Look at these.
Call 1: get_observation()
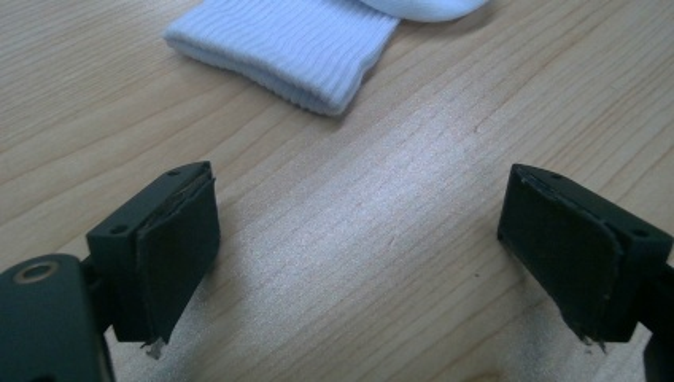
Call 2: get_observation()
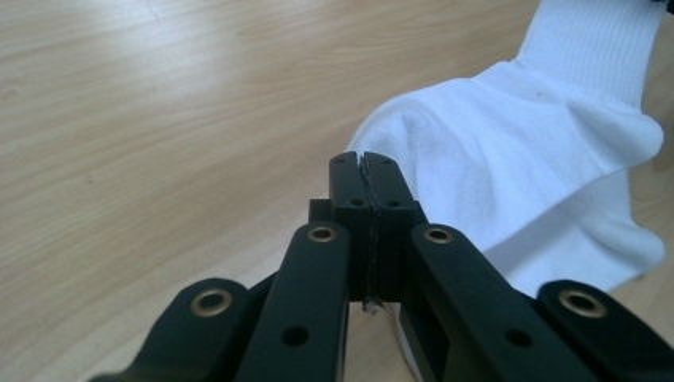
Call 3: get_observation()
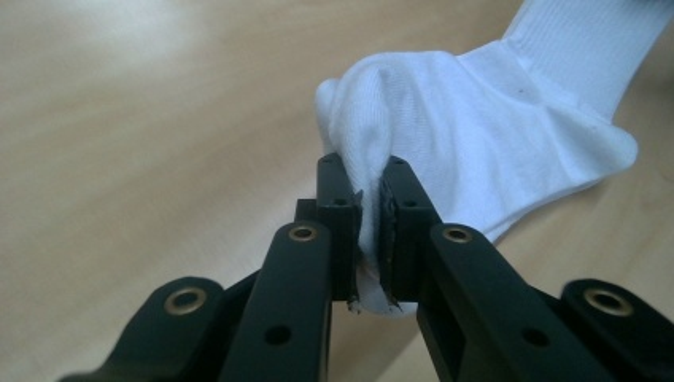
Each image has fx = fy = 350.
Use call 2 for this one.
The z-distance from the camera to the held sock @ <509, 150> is 17.5 cm.
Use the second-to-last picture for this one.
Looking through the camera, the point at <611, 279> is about 20.4 cm away.
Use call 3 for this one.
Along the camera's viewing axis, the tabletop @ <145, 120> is 17.5 cm out.
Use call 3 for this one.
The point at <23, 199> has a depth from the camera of 14.9 cm.
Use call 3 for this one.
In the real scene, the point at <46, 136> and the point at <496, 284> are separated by 20.2 cm, point to point.
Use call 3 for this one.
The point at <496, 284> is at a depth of 6.1 cm.
